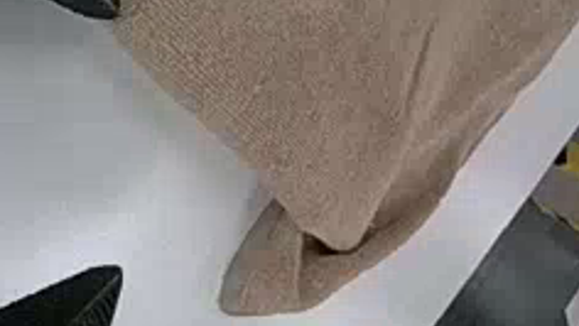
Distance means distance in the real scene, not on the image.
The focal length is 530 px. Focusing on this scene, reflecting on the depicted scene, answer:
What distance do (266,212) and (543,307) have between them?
5.440m

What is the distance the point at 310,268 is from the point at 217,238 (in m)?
0.084

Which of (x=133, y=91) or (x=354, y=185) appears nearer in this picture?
(x=133, y=91)

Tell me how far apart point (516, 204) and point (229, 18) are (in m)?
0.479

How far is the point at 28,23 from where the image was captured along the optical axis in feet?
0.612

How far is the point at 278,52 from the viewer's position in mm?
256

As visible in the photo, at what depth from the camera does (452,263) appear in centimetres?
55.3

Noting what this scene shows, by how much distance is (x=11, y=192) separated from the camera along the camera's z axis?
213 mm

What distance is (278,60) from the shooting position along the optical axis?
0.258m

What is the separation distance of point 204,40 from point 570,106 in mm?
488

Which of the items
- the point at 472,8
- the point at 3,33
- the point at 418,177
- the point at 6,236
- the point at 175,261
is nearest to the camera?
the point at 3,33

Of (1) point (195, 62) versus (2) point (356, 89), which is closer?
(1) point (195, 62)

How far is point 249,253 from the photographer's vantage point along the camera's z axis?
30.8 cm

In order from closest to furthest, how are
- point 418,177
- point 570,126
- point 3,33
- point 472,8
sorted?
point 3,33, point 472,8, point 418,177, point 570,126

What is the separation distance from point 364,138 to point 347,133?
0.014 metres

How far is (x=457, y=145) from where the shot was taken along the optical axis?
0.408 metres

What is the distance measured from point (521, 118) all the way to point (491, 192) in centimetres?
8.3

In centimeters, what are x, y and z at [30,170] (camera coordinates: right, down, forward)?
(-10.0, 0.3, 21.3)

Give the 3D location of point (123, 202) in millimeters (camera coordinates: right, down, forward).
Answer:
(-75, 18, 249)

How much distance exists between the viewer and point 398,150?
1.090 ft

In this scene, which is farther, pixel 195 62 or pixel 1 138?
pixel 195 62

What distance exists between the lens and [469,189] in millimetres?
496

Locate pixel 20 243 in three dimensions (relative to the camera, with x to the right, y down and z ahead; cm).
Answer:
(-10.9, 3.3, 22.6)
